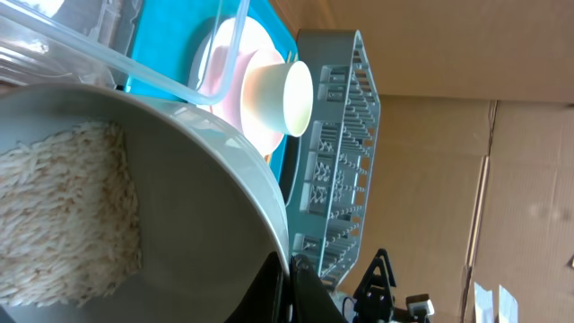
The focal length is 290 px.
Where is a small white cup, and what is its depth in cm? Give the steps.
Location: (278, 88)
Opposite edges: (277, 65), (277, 130)
Apparent size = 130 - 65 = 65 px
Physical size: about 6.4 cm
Depth = focal length * physical size / apparent size = 290 * 6.4 / 65 = 28.6 cm
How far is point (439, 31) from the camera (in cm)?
68.1
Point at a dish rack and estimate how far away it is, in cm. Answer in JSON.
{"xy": [329, 183], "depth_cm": 47.3}
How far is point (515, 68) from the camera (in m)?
0.775
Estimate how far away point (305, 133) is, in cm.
49.4
